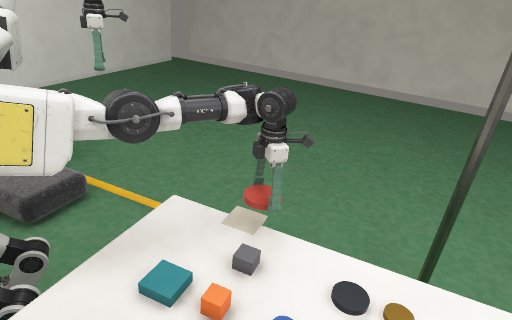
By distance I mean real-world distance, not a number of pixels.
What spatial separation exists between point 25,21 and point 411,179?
14.686 ft

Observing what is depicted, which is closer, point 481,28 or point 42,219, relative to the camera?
point 42,219

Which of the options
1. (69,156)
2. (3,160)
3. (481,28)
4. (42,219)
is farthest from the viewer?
(481,28)

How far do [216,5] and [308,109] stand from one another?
11.612ft

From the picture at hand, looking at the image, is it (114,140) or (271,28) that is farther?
(271,28)

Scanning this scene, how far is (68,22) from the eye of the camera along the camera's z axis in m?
4.385

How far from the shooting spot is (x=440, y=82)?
18.361 feet

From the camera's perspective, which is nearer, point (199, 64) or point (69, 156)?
point (69, 156)

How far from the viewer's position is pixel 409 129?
4.151 metres

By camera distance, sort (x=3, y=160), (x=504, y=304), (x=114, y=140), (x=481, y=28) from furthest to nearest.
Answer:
(x=481, y=28) → (x=114, y=140) → (x=504, y=304) → (x=3, y=160)

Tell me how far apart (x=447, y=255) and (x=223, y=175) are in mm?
1631

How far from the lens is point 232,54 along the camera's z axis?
6.924m

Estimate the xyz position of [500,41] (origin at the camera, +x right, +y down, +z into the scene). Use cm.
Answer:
(365.8, -177.3, 507.5)

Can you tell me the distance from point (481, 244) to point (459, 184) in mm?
1336

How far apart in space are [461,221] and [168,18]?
5644 millimetres

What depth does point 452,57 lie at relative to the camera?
5398 millimetres

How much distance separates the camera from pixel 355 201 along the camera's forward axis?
2.542m

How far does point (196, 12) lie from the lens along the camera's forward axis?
22.640 feet

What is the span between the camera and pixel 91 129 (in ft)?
2.052

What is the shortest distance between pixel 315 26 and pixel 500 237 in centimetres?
479.6

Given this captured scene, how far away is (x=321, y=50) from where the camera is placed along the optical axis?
6.179m

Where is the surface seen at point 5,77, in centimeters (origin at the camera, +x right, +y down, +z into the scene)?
(-285.1, -93.9, 386.1)

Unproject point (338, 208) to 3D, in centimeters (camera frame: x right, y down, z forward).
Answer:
(59.2, 34.8, 243.5)
